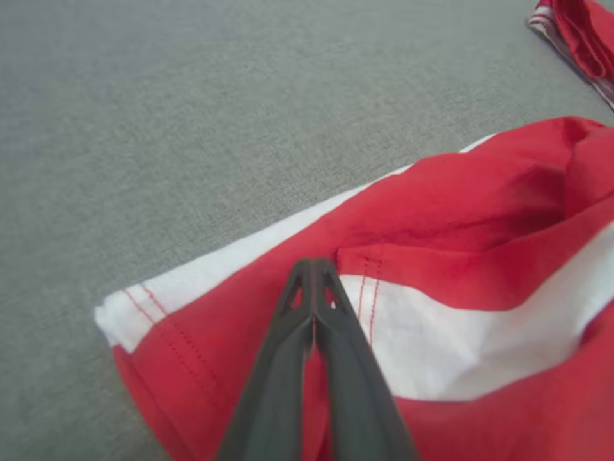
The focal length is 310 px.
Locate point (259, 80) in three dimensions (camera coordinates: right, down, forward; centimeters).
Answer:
(-2.7, -8.6, 18.6)

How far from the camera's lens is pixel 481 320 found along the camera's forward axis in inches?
4.44

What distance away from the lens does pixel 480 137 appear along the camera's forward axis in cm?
19.8

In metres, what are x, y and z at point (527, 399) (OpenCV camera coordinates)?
(0.060, 0.046, 0.080)

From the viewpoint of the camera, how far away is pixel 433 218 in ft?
0.447

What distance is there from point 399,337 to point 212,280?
0.231ft

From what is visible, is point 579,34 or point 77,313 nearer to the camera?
point 77,313

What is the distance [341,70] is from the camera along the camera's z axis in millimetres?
205

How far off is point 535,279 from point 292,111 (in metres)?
0.141

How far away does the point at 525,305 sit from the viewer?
4.27 inches

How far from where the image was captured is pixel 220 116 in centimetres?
16.6

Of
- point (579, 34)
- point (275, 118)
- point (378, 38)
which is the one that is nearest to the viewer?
point (275, 118)

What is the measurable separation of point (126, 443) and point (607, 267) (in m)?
0.162

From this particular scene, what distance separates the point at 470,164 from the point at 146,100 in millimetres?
165

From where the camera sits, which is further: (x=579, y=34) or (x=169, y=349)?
(x=579, y=34)

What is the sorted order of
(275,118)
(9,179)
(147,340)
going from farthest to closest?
(275,118)
(9,179)
(147,340)

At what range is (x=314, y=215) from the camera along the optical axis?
0.133 meters

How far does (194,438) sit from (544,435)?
0.098 meters

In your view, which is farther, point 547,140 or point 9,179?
point 547,140

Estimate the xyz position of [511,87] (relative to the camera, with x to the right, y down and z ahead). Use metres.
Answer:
(0.158, -0.111, 0.239)

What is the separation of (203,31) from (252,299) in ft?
0.598

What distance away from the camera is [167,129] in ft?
0.513

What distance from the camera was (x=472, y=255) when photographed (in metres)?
0.129
